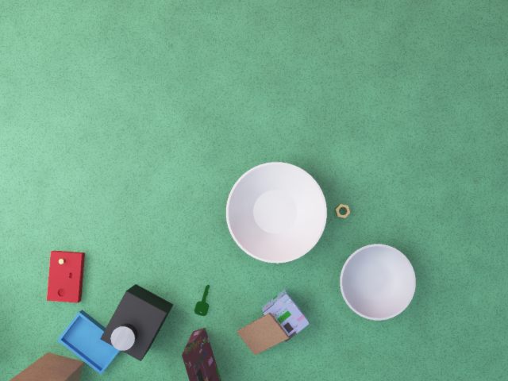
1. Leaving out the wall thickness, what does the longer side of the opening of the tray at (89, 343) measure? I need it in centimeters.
7.5
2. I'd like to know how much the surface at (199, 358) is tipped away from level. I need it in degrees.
78
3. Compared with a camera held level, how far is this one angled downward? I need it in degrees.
89
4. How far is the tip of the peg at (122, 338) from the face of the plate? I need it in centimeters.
1.4
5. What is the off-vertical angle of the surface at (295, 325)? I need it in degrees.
90
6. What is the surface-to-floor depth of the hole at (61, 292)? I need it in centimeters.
0.4
